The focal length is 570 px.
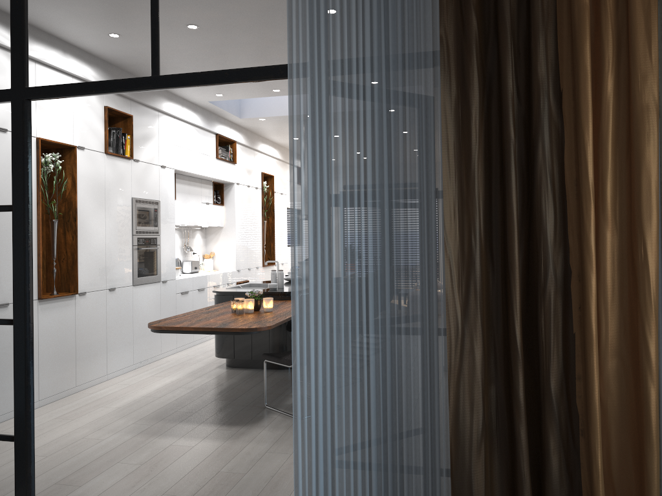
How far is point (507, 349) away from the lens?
174 cm

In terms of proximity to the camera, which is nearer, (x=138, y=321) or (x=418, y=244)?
(x=418, y=244)

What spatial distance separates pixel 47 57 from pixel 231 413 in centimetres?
324

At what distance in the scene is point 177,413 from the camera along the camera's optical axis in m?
4.84

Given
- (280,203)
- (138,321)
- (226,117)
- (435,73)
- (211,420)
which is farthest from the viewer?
(280,203)

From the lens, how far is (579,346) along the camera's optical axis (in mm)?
1732

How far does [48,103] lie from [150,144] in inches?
68.0

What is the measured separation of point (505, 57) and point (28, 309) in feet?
7.27

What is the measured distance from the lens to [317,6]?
2003mm

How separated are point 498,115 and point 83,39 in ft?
5.97

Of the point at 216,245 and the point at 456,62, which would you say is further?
the point at 216,245

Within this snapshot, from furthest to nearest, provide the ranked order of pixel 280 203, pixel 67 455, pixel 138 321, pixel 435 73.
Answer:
pixel 280 203
pixel 138 321
pixel 67 455
pixel 435 73

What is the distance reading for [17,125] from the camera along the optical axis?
2.57 metres

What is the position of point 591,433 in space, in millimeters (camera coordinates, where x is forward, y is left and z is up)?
(1658, -753, -581)

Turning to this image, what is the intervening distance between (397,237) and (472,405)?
58 centimetres

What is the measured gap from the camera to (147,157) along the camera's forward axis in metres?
6.83

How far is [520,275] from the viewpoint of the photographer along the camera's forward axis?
179cm

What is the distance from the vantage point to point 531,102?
5.75ft

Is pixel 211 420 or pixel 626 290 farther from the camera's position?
pixel 211 420

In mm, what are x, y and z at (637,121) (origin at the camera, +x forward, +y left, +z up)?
(1681, -900, 327)

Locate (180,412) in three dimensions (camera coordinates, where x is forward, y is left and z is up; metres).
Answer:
(4.86, 1.28, -1.52)

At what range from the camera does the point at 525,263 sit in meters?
1.78

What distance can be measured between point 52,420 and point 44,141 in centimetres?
244
